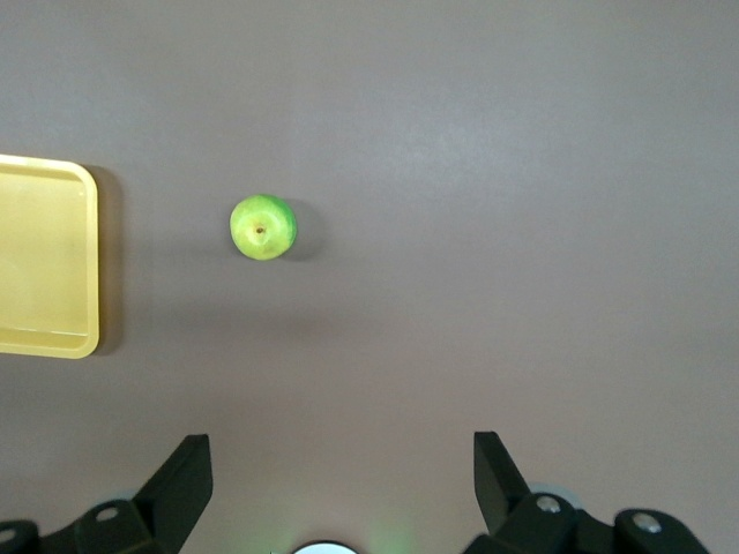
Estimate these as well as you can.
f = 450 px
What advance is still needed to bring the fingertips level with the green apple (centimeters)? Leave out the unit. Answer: 38.5
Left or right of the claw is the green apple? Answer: left
